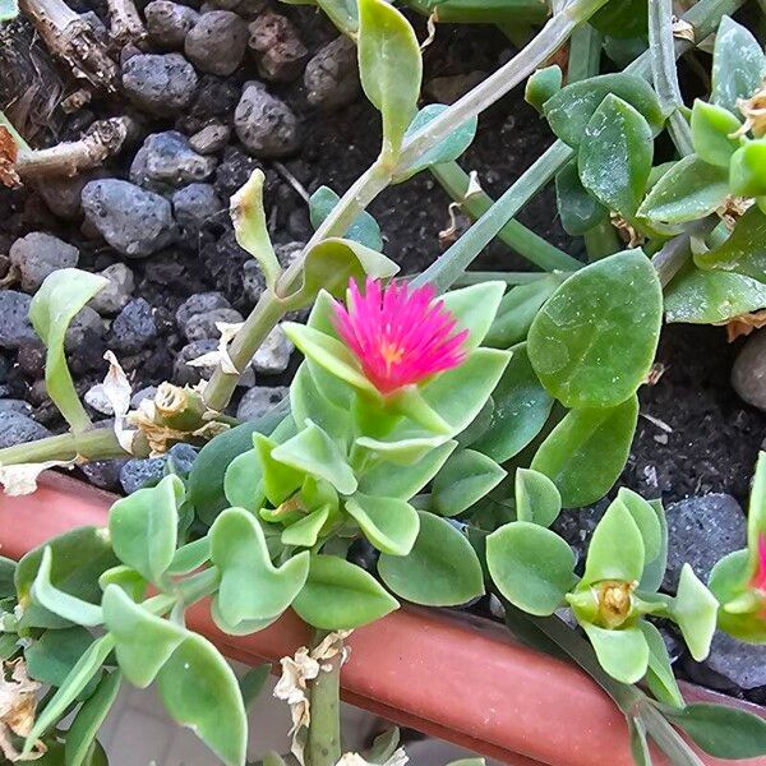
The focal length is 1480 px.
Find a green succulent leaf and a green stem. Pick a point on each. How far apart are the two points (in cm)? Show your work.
Green succulent leaf: pixel (54, 333), depth ≈ 17.2 cm
Green stem: pixel (510, 229), depth ≈ 19.7 cm
Difference in the image plane ≈ 5.7 cm
Depth difference = 19.7 - 17.2 = 2.5 cm
Distance = √(difference in the image plane² + depth difference²) = √(5.7² + 2.5²) = 6.2 cm
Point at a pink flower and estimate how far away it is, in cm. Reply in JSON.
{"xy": [398, 333], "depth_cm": 13.8}
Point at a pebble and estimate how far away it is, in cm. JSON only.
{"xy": [702, 535], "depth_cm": 19.1}
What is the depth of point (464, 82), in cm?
22.2
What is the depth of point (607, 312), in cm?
16.1
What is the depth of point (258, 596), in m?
0.144
